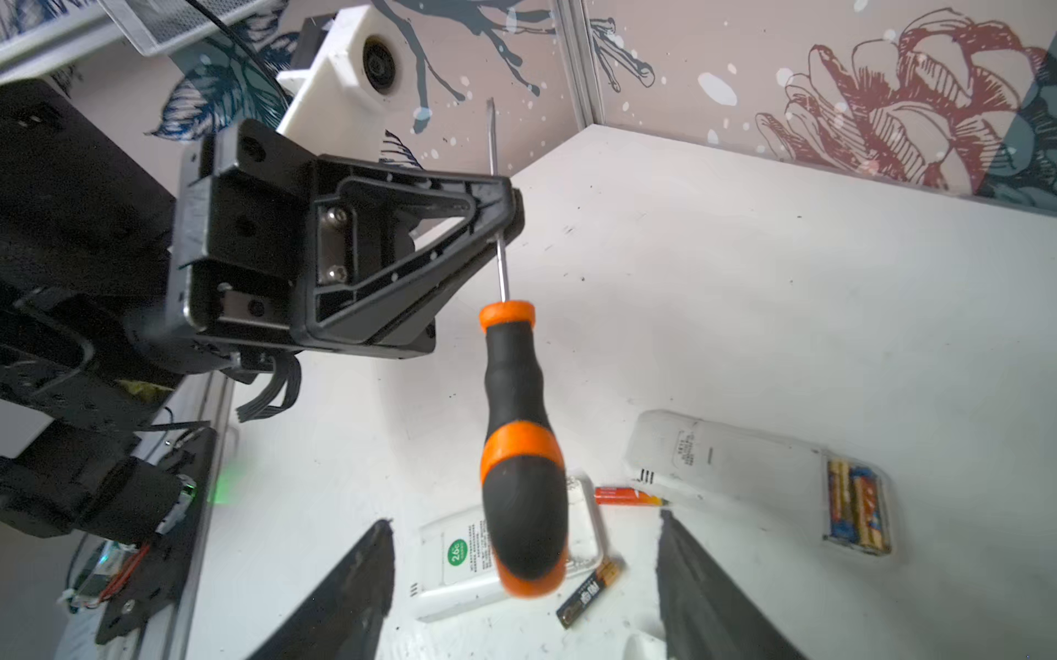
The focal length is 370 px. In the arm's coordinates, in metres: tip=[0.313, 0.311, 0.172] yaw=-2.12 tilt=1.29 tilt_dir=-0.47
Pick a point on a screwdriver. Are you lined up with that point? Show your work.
Screwdriver: pixel (518, 457)
Going straight down, the gripper lands at: (522, 536)
Gap right in the picture ≈ 0.001 m
Gap up in the picture ≈ 0.016 m
Picture right, in the arm's axes = (cos(yaw), sin(yaw)) = (cos(-2.12), sin(-2.12)) = (-0.522, -0.853)
Picture up, in the arm's axes = (-sin(yaw), cos(yaw)) = (0.853, -0.522)
Move = gap right × picture right + gap up × picture up = 0.001 × (-0.522, -0.853) + 0.016 × (0.853, -0.522) = (0.013, -0.009) m
Target = tip + move = (0.313, 0.311) + (0.013, -0.009) = (0.326, 0.302) m
Distance to move = √(0.013² + (-0.009)²) = 0.016 m
Lined up (within 0.02 m)? 0.016 < 0.02, so yes
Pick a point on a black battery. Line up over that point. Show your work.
Black battery: pixel (589, 592)
Going straight down, the gripper lands at: (522, 536)
Gap right in the picture ≈ -0.007 m, ignoring height (the point only appears right of the landing spot because of the viewpoint)
Gap up in the picture ≈ 0.021 m, ignoring height (the point only appears below the landing spot because of the viewpoint)
Picture right, in the arm's axes = (cos(yaw), sin(yaw)) = (cos(-2.12), sin(-2.12)) = (-0.522, -0.853)
Picture up, in the arm's axes = (-sin(yaw), cos(yaw)) = (0.853, -0.522)
Move = gap right × picture right + gap up × picture up = -0.007 × (-0.522, -0.853) + 0.021 × (0.853, -0.522) = (0.022, -0.005) m
Target = tip + move = (0.313, 0.311) + (0.022, -0.005) = (0.335, 0.306) m
Distance to move = √(0.022² + (-0.005)²) = 0.023 m
Lined up before moving (within 0.02 m)? 0.023 ≥ 0.02, so no
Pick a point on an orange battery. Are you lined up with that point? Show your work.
Orange battery: pixel (629, 495)
Going straight down, the gripper lands at: (522, 536)
Gap right in the picture ≈ 0.025 m
Gap up in the picture ≈ 0.070 m
Picture right, in the arm's axes = (cos(yaw), sin(yaw)) = (cos(-2.12), sin(-2.12)) = (-0.522, -0.853)
Picture up, in the arm's axes = (-sin(yaw), cos(yaw)) = (0.853, -0.522)
Move = gap right × picture right + gap up × picture up = 0.025 × (-0.522, -0.853) + 0.070 × (0.853, -0.522) = (0.047, -0.058) m
Target = tip + move = (0.313, 0.311) + (0.047, -0.058) = (0.360, 0.253) m
Distance to move = √(0.047² + (-0.058)²) = 0.075 m
Lined up (within 0.02 m)? 0.075 ≥ 0.02, so no
